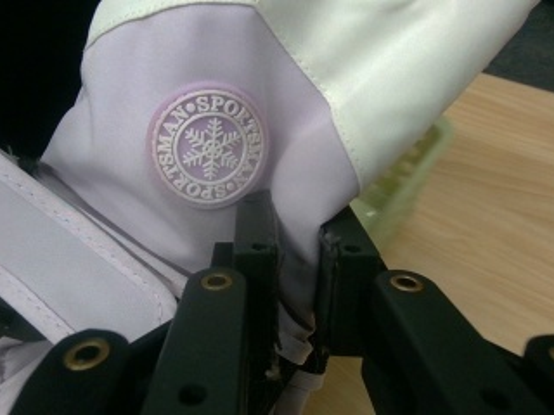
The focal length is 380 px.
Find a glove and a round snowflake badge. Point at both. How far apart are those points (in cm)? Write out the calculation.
Glove: at (248, 95), depth ≈ 8.8 cm
Round snowflake badge: at (208, 137), depth ≈ 9.1 cm
Difference in the image plane ≈ 1.3 cm
Depth difference = 9.1 - 8.8 = 0.3 cm
Distance = √(difference in the image plane² + depth difference²) = √(1.3² + 0.3²) = 1.3 cm
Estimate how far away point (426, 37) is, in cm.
8.0
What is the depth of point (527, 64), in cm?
119.6
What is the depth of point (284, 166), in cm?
9.4
